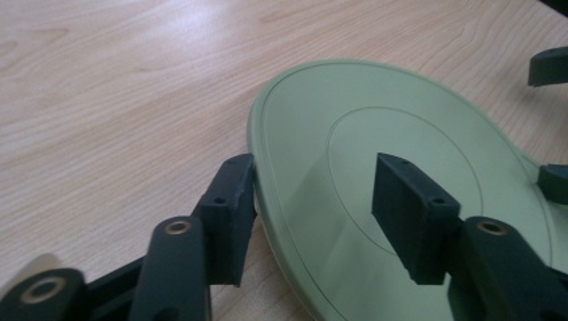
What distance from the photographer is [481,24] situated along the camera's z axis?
25.4cm

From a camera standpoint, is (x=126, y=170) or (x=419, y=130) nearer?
(x=126, y=170)

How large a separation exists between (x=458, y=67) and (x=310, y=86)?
0.133 meters

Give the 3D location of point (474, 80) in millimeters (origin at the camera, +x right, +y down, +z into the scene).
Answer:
(141, -59, 214)

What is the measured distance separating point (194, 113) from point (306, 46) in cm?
9.2

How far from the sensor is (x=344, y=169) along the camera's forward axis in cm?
13.0

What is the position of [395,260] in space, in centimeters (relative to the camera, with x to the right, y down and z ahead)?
(4.0, 3.5, 10.3)

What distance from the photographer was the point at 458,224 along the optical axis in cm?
6.9

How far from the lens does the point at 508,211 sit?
0.441 feet

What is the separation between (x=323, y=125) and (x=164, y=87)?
0.090 metres

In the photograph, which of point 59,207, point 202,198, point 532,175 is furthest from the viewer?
point 532,175

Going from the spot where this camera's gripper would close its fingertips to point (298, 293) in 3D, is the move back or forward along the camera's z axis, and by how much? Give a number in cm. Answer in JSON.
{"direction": "back", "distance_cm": 2.2}

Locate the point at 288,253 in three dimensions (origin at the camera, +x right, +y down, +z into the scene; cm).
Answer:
(0.1, 3.0, 9.5)

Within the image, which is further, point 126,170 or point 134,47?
point 134,47

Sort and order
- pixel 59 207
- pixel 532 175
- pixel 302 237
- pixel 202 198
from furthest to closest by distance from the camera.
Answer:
pixel 532 175
pixel 59 207
pixel 302 237
pixel 202 198

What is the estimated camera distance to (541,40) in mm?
259

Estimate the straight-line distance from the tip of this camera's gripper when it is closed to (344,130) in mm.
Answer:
47

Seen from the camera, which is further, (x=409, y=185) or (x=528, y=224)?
(x=528, y=224)

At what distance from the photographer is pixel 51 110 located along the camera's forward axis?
142mm

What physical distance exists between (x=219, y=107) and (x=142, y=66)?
5.1cm

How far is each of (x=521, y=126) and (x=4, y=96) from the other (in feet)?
1.003

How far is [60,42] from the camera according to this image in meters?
0.163

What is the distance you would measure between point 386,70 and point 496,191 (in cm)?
9.1

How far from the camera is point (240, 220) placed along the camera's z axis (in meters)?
0.079

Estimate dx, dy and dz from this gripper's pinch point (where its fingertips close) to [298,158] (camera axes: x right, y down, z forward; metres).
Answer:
(-0.004, -0.008, 0.011)

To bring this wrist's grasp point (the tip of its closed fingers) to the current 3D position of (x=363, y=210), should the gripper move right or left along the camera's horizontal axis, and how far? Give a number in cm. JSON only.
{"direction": "right", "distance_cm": 2.2}

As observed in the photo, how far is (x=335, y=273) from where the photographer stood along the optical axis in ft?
0.311
